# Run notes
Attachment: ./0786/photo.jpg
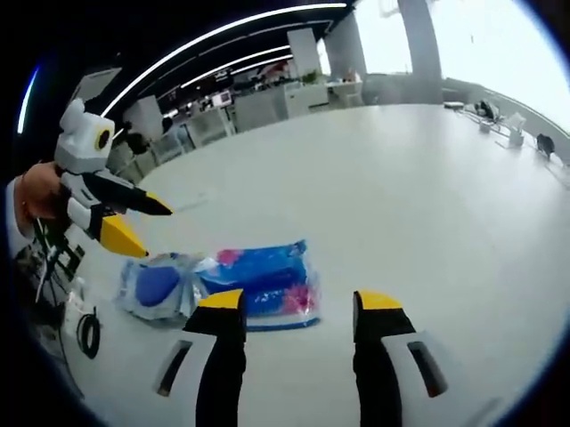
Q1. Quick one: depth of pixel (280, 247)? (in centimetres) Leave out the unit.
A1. 23.5

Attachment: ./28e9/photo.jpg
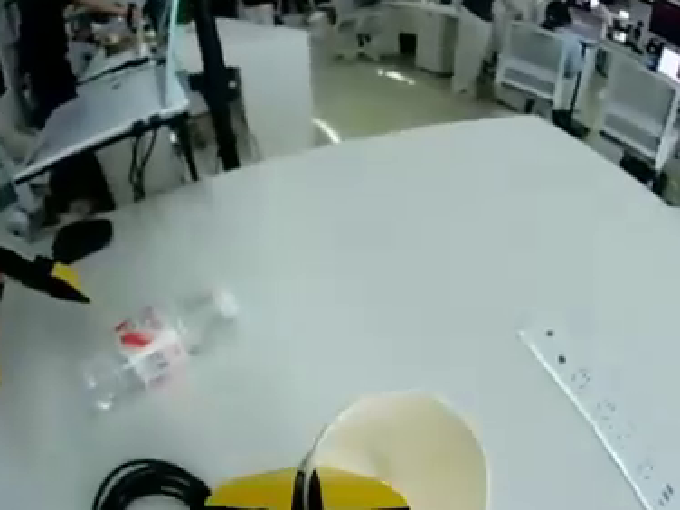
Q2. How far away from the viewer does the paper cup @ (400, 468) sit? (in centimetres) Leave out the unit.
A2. 12.0

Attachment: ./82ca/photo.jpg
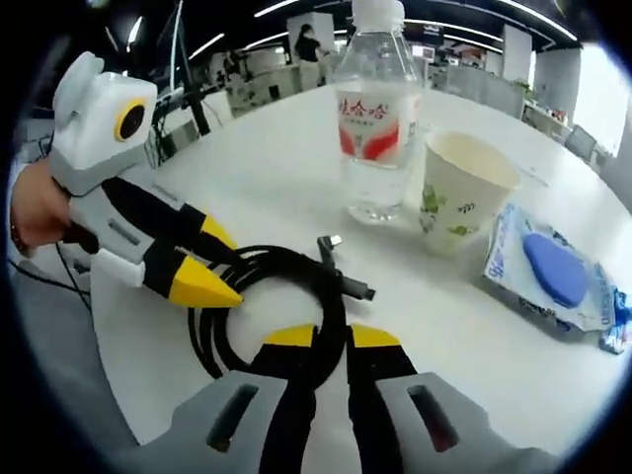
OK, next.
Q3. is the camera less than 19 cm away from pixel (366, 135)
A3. Yes.

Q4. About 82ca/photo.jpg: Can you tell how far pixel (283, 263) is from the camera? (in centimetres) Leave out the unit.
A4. 14.8

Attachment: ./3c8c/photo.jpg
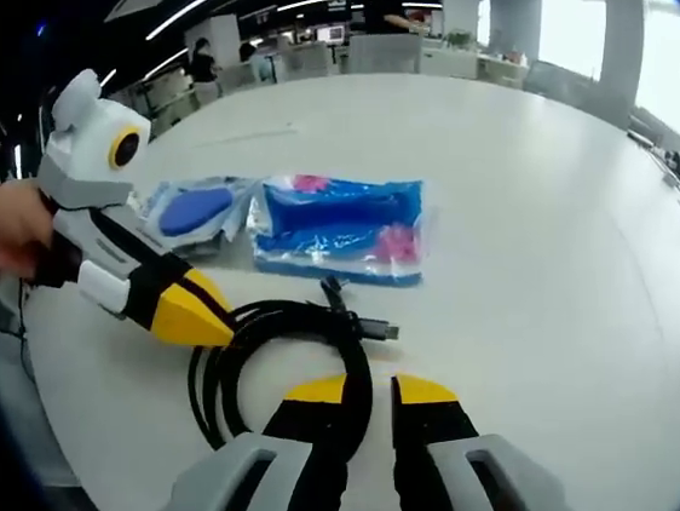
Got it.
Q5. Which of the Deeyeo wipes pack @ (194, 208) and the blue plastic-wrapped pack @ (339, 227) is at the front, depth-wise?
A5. blue plastic-wrapped pack

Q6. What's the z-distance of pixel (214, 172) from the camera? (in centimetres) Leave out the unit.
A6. 33.5

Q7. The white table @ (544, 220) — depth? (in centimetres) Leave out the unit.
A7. 18.3

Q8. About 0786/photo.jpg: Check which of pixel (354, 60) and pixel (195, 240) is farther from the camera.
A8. pixel (354, 60)

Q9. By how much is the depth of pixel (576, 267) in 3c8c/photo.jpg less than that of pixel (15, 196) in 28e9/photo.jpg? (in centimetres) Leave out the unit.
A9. 100.2

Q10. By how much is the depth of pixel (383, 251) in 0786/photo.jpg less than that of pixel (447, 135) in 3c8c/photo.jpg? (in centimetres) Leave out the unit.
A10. 11.2

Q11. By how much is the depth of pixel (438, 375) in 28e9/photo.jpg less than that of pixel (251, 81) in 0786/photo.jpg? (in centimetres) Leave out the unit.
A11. 403.3

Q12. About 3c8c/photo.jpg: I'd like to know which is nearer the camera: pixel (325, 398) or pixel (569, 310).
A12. pixel (325, 398)

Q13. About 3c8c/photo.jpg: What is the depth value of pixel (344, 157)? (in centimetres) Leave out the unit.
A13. 29.4

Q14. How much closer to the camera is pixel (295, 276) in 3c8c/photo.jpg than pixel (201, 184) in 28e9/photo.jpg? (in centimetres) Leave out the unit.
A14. 39.4

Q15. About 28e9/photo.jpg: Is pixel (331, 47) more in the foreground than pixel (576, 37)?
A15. No.

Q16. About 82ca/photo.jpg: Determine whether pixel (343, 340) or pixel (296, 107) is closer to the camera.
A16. pixel (343, 340)

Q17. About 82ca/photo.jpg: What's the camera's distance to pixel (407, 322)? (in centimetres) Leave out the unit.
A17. 12.1

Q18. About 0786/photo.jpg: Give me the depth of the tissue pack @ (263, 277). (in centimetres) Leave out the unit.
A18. 17.3

